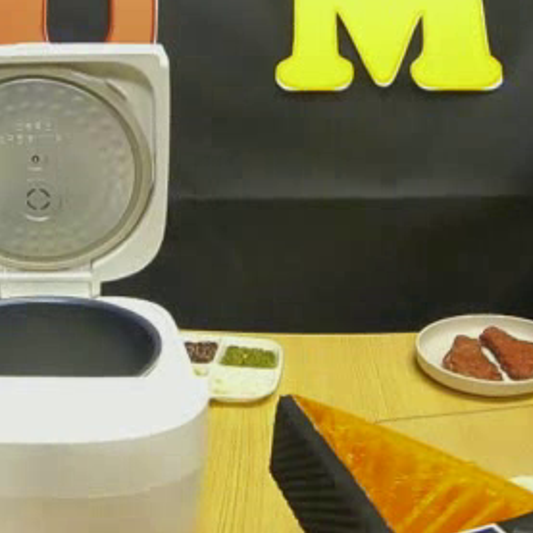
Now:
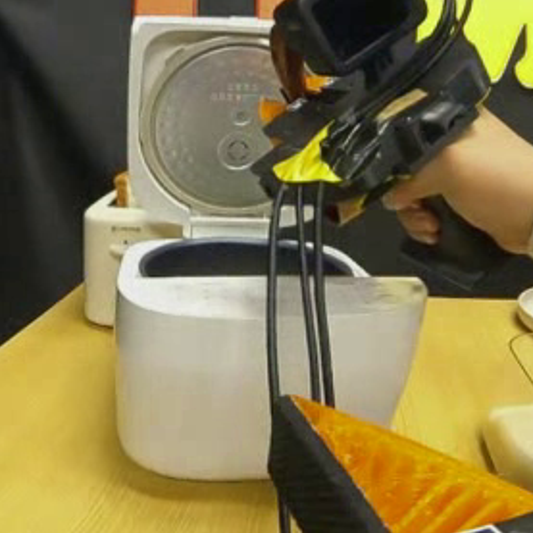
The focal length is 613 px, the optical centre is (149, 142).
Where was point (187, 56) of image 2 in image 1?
out of view
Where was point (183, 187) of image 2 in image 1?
out of view
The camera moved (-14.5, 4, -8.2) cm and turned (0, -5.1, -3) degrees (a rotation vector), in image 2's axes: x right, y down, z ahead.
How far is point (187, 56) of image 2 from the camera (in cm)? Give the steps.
Match in image 1: out of view, so can't triangulate
Estimated depth ≈ 58.6 cm
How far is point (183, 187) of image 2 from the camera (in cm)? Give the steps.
Match in image 1: out of view, so can't triangulate
Estimated depth ≈ 61.6 cm
